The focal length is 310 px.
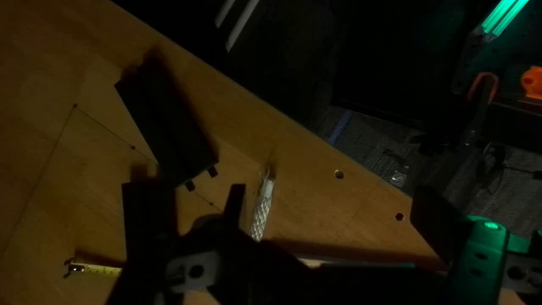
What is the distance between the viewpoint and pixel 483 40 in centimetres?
38.4

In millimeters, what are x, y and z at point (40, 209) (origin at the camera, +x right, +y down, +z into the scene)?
(-317, 75, 424)

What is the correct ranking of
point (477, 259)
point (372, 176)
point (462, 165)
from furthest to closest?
point (462, 165)
point (372, 176)
point (477, 259)

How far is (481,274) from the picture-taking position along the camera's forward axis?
0.084 metres

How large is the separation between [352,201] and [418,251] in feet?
0.287

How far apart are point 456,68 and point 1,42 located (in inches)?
23.92

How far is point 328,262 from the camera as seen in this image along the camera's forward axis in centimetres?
35.2

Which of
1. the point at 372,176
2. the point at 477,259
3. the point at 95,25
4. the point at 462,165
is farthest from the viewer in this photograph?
the point at 462,165

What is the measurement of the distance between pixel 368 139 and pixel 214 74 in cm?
94.2

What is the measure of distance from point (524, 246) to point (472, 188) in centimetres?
120.6

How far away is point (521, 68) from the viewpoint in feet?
1.217

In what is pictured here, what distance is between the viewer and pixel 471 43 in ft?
1.283

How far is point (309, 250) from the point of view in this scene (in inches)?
14.18

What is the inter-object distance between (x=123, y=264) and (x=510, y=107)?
53.2 centimetres

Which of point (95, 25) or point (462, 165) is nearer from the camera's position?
point (95, 25)

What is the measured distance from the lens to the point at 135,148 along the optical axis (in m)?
0.394

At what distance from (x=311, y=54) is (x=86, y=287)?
3.468 ft

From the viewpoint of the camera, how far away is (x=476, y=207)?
113.5cm

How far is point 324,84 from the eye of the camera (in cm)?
121.5

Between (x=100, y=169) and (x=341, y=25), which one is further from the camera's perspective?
(x=341, y=25)

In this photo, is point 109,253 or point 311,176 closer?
point 311,176

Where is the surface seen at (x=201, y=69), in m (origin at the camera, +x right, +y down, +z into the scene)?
(-0.086, -0.102, 0.374)

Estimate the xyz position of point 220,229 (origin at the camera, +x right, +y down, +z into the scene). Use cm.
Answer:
(-1.9, 2.7, 11.2)
